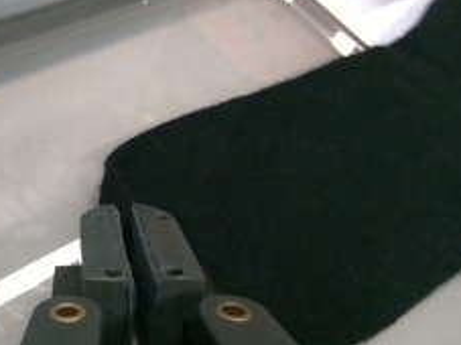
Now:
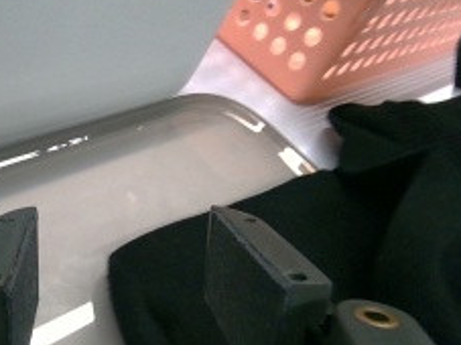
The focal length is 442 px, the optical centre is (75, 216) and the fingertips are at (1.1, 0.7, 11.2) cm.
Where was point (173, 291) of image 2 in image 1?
[176, 201]
